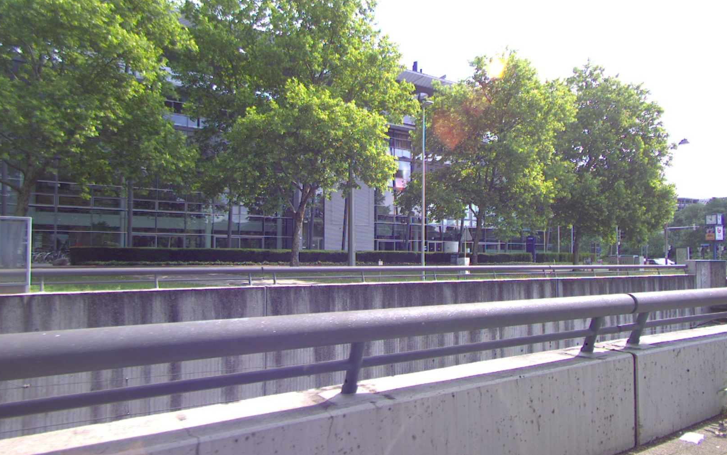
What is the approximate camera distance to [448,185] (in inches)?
1194

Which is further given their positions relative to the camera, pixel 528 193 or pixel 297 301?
pixel 528 193

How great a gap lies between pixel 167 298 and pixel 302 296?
2.96 metres

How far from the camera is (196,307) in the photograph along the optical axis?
8.99 m

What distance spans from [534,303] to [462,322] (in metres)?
3.14

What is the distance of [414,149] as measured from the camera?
34993 millimetres

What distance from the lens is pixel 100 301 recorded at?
807 centimetres

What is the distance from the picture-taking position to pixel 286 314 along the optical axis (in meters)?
10.0

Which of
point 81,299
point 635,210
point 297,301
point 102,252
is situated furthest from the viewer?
point 635,210

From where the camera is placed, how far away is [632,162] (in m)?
35.9

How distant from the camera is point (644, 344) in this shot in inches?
718

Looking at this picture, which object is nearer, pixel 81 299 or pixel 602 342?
pixel 81 299

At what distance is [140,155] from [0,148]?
4.82m

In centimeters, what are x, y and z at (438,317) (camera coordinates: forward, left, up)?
(1246, -209, -241)

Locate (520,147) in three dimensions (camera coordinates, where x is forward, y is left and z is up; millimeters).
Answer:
(28068, -9633, 4747)

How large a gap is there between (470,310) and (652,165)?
107 feet

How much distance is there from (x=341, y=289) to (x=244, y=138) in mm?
12439

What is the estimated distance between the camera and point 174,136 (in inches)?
732

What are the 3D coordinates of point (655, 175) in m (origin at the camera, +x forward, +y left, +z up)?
(35.79, -22.70, 3.87)

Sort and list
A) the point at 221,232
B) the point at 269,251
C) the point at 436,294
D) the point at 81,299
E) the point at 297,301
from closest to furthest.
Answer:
1. the point at 81,299
2. the point at 297,301
3. the point at 436,294
4. the point at 269,251
5. the point at 221,232

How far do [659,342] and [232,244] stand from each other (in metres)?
25.9

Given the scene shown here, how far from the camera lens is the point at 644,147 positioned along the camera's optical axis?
120ft
